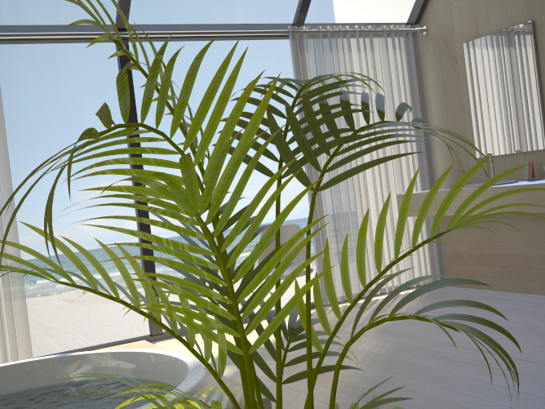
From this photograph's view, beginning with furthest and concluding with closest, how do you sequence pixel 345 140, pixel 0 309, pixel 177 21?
1. pixel 177 21
2. pixel 0 309
3. pixel 345 140

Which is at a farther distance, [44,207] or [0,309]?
[44,207]

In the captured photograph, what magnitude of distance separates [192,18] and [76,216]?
4915 mm

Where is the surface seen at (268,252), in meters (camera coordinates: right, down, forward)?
(-0.03, 0.33, 4.98)

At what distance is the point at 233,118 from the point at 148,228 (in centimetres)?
396

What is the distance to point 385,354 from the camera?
3.80 meters

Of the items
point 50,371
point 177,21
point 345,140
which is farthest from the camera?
point 177,21

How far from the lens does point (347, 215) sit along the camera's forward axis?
5479 millimetres

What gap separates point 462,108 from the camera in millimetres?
5611

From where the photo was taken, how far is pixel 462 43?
218 inches

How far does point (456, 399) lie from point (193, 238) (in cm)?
1276

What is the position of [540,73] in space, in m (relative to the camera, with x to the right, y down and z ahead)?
(1.80, -0.88, 4.91)

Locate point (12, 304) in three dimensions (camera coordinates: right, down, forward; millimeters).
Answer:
(-1573, 608, 4328)

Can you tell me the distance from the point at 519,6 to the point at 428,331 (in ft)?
7.76

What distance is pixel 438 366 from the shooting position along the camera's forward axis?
11.4 feet

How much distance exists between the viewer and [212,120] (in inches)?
39.0

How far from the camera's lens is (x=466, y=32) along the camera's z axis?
547 cm

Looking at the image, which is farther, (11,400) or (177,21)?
(177,21)

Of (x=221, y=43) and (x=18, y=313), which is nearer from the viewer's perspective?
(x=18, y=313)

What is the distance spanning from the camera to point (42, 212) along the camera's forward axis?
47.5 feet

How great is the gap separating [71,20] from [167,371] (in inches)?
497

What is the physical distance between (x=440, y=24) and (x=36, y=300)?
1109 centimetres

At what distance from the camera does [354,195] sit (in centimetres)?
550
